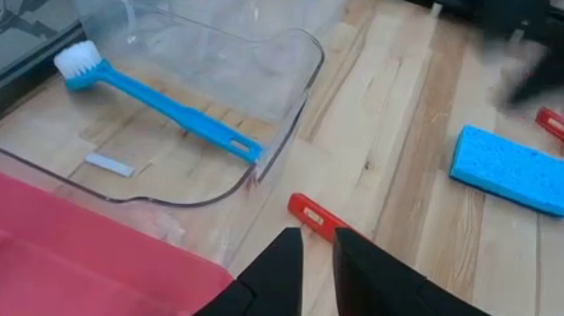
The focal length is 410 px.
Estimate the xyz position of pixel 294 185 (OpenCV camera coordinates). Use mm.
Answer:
(9, 22, 325)

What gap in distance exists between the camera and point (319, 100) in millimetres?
398

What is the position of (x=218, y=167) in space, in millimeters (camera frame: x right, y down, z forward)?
(-50, 8, 328)

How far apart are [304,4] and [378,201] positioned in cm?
15.6

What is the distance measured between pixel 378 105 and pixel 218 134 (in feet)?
0.537

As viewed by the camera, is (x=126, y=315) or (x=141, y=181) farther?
(x=141, y=181)

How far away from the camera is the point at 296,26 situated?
28.4cm

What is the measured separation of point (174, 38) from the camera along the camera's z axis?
0.346 meters

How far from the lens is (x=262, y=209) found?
30.5 centimetres

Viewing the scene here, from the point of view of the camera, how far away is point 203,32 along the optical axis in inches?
12.78

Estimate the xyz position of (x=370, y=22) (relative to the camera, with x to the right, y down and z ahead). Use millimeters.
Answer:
(107, -164, 507)

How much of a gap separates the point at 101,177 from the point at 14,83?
0.126 m

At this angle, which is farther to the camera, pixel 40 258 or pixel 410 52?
pixel 410 52

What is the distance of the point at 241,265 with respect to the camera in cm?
27.3

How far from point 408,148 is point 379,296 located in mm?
315

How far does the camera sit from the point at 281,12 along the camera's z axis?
278mm

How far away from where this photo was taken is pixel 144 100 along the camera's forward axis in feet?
1.112

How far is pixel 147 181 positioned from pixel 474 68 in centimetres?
37.2

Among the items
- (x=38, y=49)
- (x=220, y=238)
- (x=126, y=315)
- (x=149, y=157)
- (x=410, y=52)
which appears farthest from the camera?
(x=410, y=52)

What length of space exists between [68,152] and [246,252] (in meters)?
0.163

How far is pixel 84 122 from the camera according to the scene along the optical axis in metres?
0.343

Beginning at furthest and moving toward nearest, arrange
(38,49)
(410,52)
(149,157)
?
1. (410,52)
2. (38,49)
3. (149,157)

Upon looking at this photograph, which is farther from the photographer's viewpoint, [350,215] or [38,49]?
[38,49]
